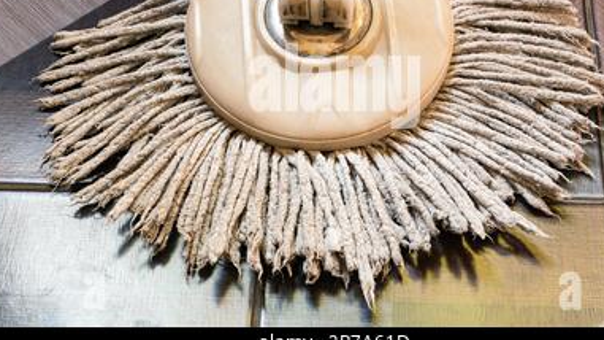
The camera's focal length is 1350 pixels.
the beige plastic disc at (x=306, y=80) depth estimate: 82.5 cm
